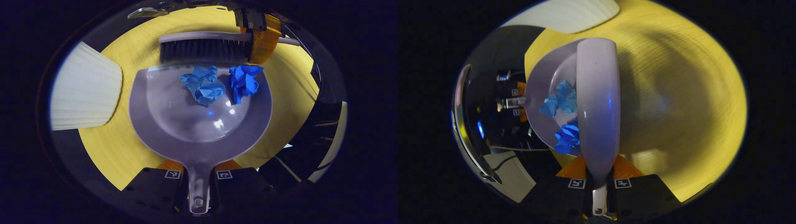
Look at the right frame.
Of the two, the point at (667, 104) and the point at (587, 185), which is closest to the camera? the point at (587, 185)
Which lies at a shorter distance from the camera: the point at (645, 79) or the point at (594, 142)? the point at (594, 142)
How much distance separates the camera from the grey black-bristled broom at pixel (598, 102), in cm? roughly 8.5 cm
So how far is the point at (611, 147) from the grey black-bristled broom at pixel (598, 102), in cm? roughly 5.1 cm
